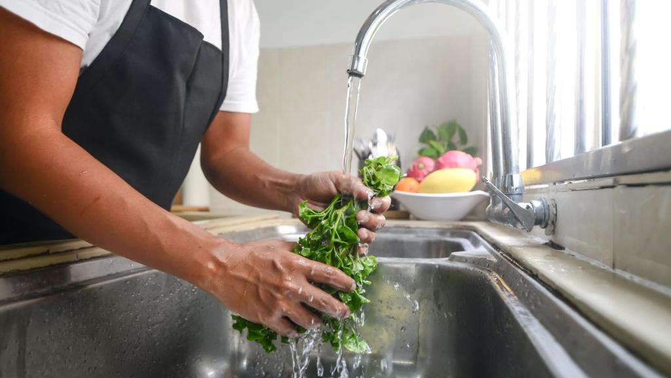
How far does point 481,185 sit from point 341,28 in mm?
989

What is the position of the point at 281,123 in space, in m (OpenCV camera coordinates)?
(-0.27, -0.33, 2.12)

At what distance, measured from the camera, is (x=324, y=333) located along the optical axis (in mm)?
625

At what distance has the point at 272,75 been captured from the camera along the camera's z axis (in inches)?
83.3

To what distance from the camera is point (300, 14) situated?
6.47 feet

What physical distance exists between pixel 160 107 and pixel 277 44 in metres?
1.42

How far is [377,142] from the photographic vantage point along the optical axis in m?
1.15

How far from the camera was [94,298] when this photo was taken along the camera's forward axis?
566mm

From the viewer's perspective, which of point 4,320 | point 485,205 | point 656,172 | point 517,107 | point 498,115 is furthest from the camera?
point 485,205

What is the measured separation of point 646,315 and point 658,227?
12 cm

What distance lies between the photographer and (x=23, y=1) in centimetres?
46

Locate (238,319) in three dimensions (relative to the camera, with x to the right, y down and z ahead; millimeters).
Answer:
(-142, 189, 615)

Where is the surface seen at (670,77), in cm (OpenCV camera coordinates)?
(38, -13, 48)

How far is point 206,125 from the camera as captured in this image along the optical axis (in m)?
1.00

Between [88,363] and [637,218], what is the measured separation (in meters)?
0.66

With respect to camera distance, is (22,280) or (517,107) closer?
(22,280)

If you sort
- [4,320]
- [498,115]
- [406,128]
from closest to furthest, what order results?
[4,320]
[498,115]
[406,128]

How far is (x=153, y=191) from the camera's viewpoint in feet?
2.89

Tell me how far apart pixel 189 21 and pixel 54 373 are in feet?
2.13

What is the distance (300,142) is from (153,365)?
1536 mm

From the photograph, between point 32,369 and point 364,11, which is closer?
point 32,369

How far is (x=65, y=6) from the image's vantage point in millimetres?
501

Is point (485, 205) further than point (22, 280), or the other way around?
point (485, 205)
